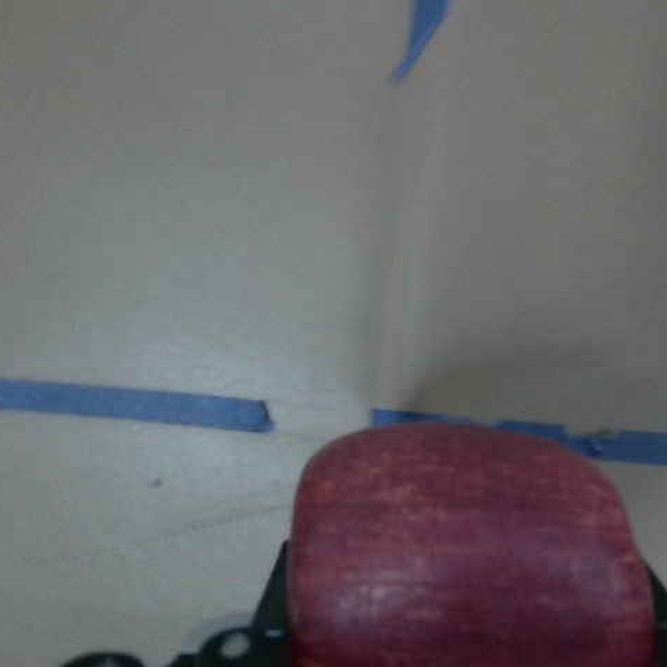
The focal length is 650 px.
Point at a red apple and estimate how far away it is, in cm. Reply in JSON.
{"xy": [450, 545], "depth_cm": 12.2}
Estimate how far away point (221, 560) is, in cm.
20.7
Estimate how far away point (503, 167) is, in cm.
18.6
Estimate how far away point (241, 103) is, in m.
0.187
